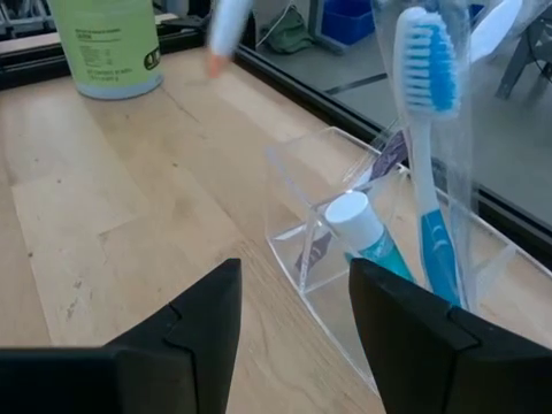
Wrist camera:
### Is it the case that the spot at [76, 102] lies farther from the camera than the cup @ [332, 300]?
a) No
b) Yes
b) Yes

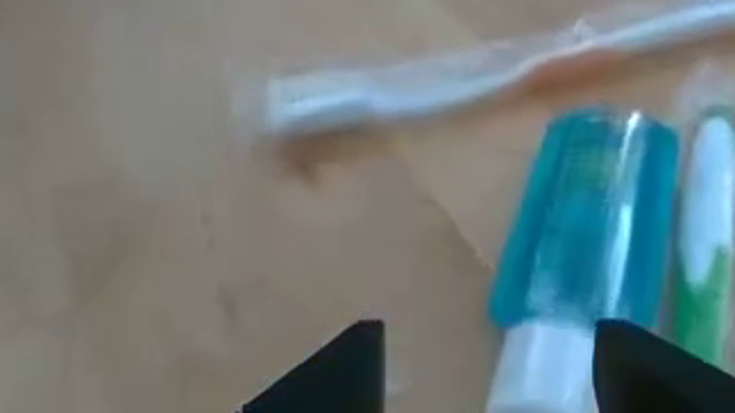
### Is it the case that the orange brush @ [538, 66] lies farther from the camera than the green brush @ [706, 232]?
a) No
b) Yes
b) Yes

